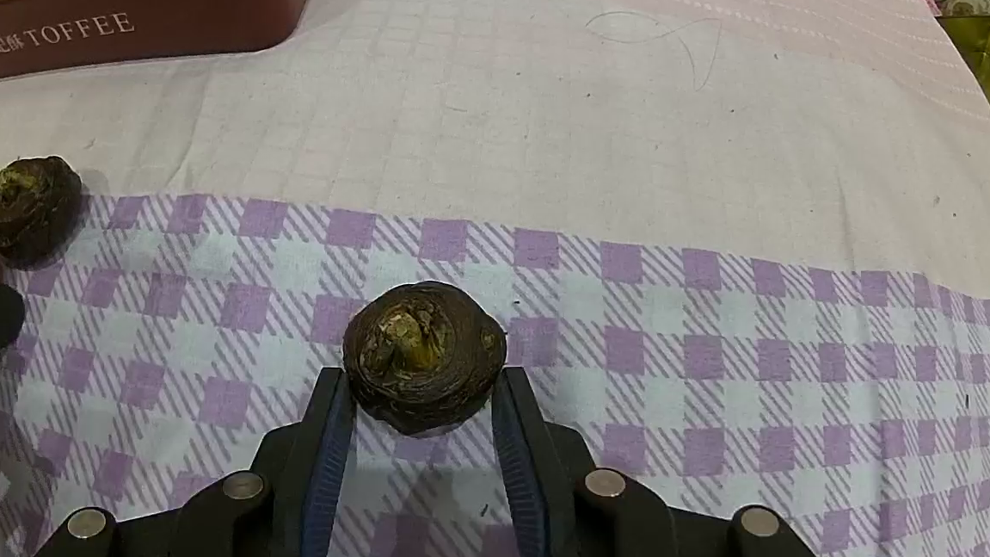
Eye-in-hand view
Estimate the dark brown wrinkled fruit @ <421, 350>'s real width, not how big it looks in the image. Give it in cm. Leave out the unit.
3.4
What is the true 3D distance from the dark brown wrinkled fruit @ <421, 350> to the lilac checked cloth @ <168, 370>, in cm? Leave out the unit.
7.2
Need depth of the lilac checked cloth from the camera. Give it in cm. Leave out the unit.
13.1
Depth reading at the dark brown wrinkled fruit @ <421, 350>, in cm? Leave out the unit.
11.2
